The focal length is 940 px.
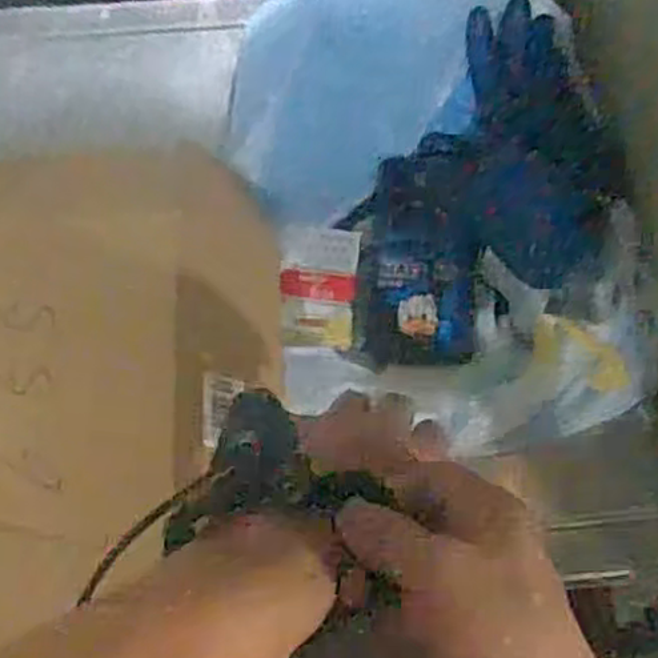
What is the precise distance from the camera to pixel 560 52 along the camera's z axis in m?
0.726

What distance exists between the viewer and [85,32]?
84.4cm

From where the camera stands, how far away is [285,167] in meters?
0.696

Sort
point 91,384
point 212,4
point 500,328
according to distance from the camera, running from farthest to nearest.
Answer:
point 212,4 → point 500,328 → point 91,384

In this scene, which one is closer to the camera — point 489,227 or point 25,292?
point 25,292

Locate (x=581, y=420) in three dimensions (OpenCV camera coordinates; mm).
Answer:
(180, 65, 653)

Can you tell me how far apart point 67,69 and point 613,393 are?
1.771 feet

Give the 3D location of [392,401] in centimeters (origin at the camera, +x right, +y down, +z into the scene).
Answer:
(3.5, 4.0, 51.3)

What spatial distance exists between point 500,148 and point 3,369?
15.49 inches

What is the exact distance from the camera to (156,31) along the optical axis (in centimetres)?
84.6

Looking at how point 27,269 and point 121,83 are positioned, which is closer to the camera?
point 27,269

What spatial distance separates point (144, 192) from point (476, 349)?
26.1cm

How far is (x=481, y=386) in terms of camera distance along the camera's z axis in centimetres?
66.7

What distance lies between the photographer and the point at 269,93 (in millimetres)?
691

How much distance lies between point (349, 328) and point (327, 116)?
0.519 feet

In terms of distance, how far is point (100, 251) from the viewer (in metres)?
0.650

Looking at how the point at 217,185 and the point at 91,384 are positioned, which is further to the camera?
the point at 217,185

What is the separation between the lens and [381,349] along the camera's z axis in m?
0.677

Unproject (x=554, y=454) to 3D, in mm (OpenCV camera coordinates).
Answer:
(161, 90, 653)

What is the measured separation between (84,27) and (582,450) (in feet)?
1.811

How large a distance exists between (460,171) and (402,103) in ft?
0.217

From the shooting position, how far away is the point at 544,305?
27.03 inches

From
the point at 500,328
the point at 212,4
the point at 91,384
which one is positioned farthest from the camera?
the point at 212,4
